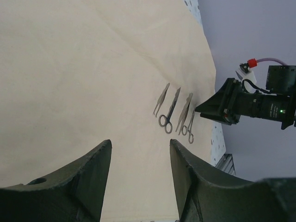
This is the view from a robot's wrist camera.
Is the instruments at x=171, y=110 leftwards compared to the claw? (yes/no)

No.

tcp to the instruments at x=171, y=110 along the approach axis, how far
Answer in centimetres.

21.9 centimetres.

